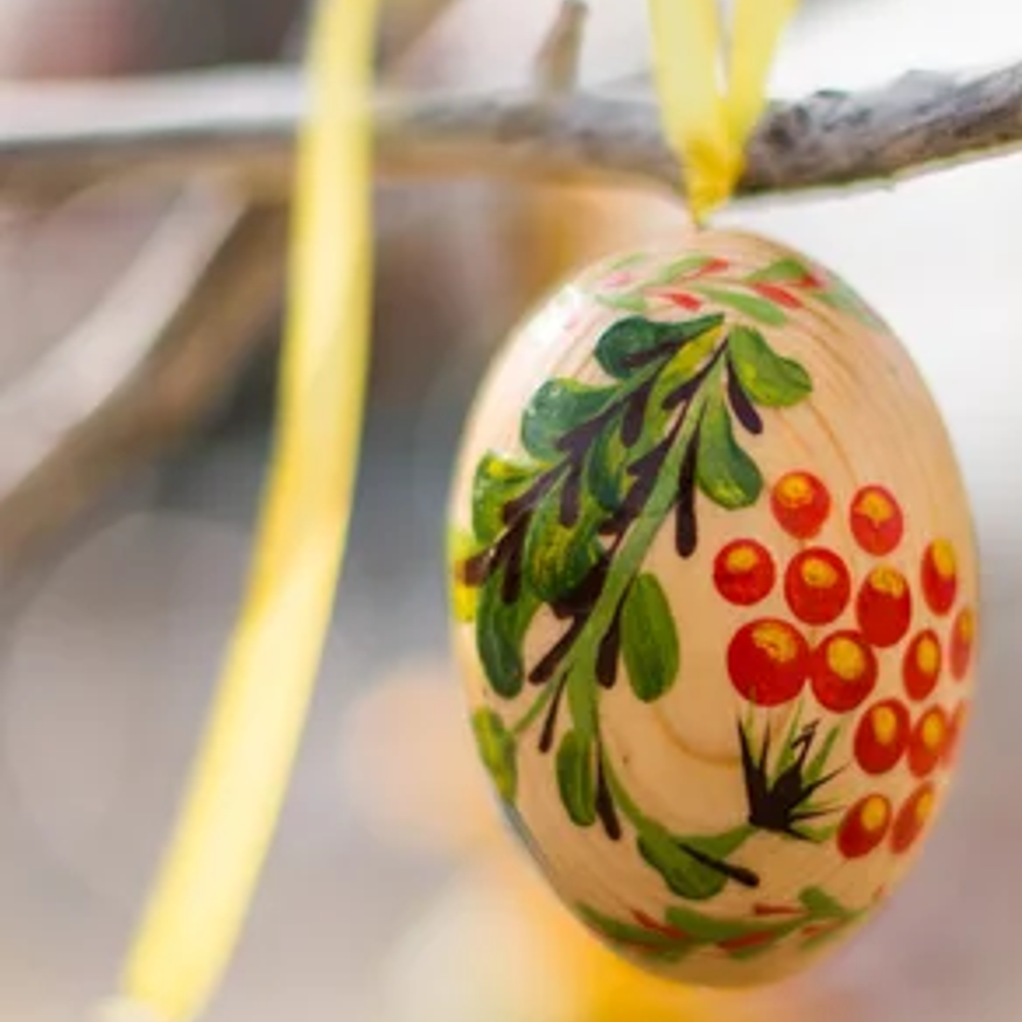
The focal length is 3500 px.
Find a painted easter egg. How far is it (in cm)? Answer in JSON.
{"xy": [715, 603], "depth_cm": 25.7}
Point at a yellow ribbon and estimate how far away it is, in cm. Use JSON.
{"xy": [288, 502], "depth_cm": 31.1}
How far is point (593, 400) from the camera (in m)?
0.263
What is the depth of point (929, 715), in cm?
26.9
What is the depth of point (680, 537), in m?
0.258
